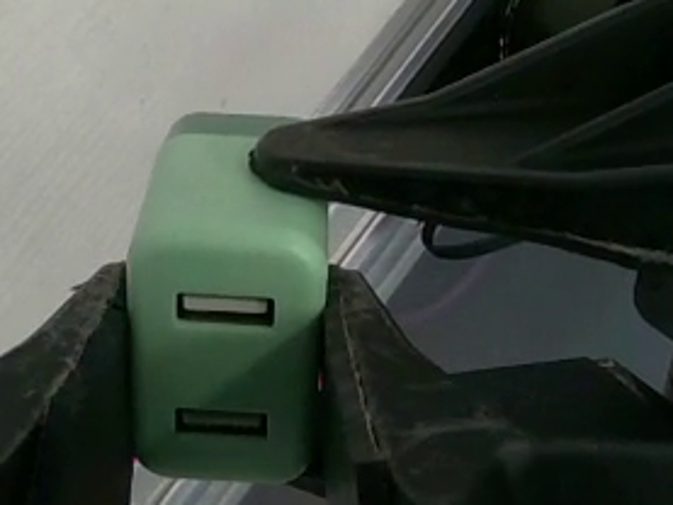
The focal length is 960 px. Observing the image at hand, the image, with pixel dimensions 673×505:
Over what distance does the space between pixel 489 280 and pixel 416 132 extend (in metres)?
0.419

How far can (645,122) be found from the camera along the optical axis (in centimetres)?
13.3

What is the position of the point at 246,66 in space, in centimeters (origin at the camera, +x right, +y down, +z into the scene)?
(-3.6, -7.4, 37.6)

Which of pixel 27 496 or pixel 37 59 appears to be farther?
pixel 37 59

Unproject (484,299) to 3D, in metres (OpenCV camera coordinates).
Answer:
(0.083, 0.026, 0.550)

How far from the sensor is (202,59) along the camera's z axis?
361 mm

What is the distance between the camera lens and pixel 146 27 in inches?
13.35

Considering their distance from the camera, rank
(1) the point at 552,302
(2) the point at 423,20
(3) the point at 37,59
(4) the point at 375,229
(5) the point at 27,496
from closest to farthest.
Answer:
1. (5) the point at 27,496
2. (3) the point at 37,59
3. (2) the point at 423,20
4. (4) the point at 375,229
5. (1) the point at 552,302

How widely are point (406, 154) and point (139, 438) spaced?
0.174 feet

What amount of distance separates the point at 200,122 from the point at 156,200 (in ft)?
0.083

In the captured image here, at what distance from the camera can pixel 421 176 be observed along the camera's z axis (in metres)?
0.124

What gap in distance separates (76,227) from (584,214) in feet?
0.861

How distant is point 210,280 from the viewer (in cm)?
12.1

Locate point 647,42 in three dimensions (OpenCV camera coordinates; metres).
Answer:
(0.050, -0.034, 0.156)

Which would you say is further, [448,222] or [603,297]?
[603,297]

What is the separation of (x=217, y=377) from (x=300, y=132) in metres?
0.036

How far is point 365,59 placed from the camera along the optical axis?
0.419 metres

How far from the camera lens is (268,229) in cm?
12.1

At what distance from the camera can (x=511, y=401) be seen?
162 mm

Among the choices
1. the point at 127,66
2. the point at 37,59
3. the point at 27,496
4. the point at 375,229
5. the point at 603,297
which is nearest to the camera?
the point at 27,496

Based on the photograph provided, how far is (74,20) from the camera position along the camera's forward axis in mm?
319

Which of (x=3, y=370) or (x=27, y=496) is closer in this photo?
(x=27, y=496)
